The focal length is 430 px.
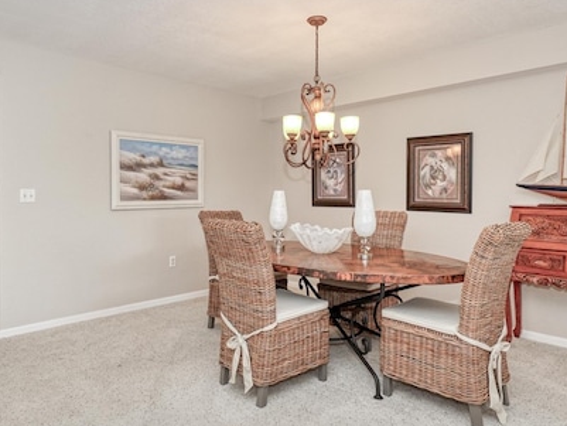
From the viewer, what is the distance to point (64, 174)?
11.9 feet

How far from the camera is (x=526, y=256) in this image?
3.11 meters

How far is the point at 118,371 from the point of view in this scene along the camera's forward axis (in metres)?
2.68

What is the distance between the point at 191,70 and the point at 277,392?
300 cm

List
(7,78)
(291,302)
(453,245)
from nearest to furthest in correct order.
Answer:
1. (291,302)
2. (7,78)
3. (453,245)

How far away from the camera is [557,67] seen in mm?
3196

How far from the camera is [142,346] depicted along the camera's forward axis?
3.13m

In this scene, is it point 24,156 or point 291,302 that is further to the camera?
point 24,156

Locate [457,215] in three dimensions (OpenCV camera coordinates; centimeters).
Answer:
(151, 3, 384)

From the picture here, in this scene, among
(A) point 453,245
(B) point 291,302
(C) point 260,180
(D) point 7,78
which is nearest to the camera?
(B) point 291,302

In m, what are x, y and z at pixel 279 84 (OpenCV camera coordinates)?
(-0.05, -1.38, 4.65)

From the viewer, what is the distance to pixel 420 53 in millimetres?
3680

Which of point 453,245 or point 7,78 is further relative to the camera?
point 453,245

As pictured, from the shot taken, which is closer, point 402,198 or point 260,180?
point 402,198

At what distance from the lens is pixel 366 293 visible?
314 cm

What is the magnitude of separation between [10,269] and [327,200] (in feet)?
10.3

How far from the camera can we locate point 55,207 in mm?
3579

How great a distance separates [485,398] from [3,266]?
342 centimetres

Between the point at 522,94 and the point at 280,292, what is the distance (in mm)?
2454

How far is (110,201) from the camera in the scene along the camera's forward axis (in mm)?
3928

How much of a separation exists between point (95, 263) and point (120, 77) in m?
1.74

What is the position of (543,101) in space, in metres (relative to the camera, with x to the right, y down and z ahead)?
(1.95, -0.84, 3.34)

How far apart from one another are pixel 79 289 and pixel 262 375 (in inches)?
88.3
